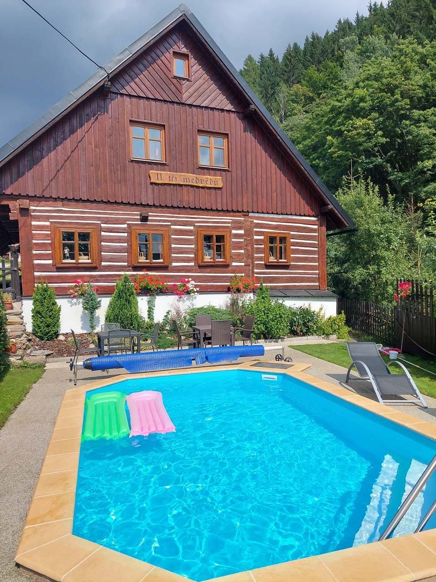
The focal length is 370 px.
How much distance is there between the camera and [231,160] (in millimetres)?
14836

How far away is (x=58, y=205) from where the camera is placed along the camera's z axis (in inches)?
502

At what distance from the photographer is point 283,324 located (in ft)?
42.8

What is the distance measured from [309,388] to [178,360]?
11.3ft

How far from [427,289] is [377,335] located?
346cm

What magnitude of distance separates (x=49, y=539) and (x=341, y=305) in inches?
618

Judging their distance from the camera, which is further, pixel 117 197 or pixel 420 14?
pixel 420 14

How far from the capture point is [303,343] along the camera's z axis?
42.4 ft

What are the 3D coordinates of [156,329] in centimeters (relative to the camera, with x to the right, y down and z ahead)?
(-171, 106, 1020)

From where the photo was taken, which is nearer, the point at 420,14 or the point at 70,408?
the point at 70,408

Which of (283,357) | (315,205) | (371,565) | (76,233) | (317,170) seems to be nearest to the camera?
(371,565)

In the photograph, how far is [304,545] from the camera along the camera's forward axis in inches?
144

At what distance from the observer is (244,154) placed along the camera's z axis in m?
15.0

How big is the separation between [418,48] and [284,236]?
22336 millimetres

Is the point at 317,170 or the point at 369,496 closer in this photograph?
the point at 369,496

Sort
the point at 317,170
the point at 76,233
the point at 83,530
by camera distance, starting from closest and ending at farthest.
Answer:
the point at 83,530 → the point at 76,233 → the point at 317,170

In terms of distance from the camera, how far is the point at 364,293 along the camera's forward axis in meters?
17.9

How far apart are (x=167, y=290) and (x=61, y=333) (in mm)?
3999

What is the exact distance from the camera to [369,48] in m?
36.2

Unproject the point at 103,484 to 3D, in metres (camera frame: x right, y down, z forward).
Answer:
(-1.43, 2.41, 4.61)

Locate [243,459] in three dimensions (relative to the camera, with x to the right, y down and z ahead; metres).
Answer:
(0.36, 2.39, 5.26)

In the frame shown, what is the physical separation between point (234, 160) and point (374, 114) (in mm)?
18318

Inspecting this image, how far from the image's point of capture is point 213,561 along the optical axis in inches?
137
